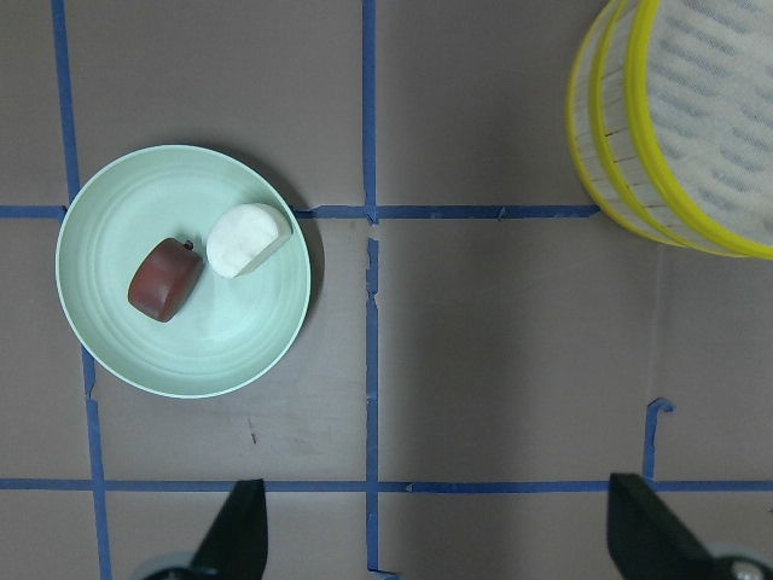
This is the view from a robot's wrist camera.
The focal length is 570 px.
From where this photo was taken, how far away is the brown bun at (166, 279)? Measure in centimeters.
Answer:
Around 42.2 centimeters.
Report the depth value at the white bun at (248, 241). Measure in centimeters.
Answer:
Around 41.5 centimeters.
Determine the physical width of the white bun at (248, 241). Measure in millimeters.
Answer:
Around 43 millimeters.
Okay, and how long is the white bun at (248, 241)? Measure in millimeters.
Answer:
Around 65 millimeters.
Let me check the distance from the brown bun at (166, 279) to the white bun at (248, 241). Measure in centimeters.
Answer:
Around 7.0 centimeters.
